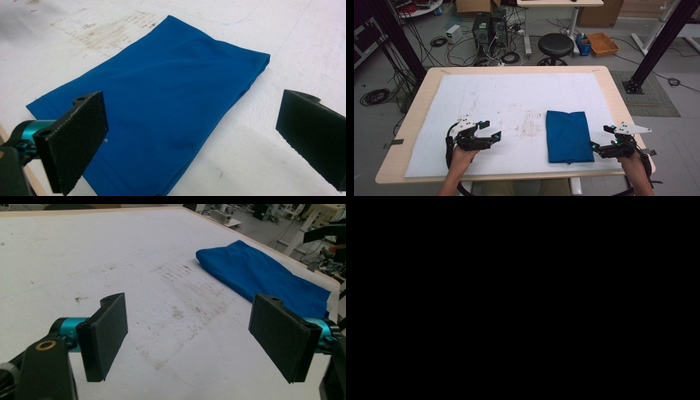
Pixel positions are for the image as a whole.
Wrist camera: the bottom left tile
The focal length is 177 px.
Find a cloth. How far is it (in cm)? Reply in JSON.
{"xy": [261, 278], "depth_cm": 32.0}
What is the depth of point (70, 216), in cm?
36.0
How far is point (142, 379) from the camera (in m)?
0.145
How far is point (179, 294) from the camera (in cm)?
24.6
